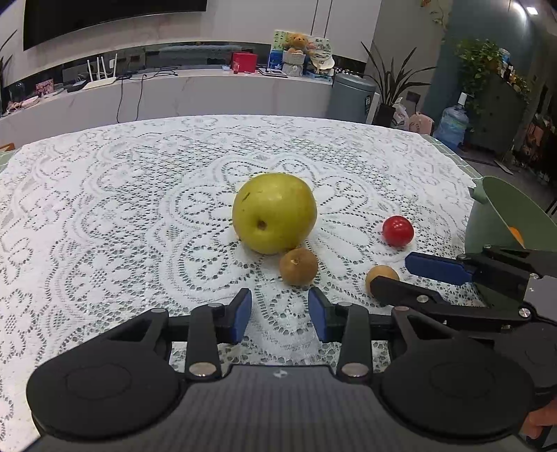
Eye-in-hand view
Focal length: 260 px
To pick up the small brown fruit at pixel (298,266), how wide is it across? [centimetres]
about 2.7 centimetres

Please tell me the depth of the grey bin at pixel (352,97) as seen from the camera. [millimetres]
about 1270 millimetres

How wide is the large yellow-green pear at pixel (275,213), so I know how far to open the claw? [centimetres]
about 6.1 centimetres

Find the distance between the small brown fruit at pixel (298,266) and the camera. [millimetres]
about 172 millimetres

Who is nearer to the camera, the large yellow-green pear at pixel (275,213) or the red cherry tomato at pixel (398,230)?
the large yellow-green pear

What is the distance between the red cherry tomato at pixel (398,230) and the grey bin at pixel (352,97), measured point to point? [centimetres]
about 131.9 centimetres

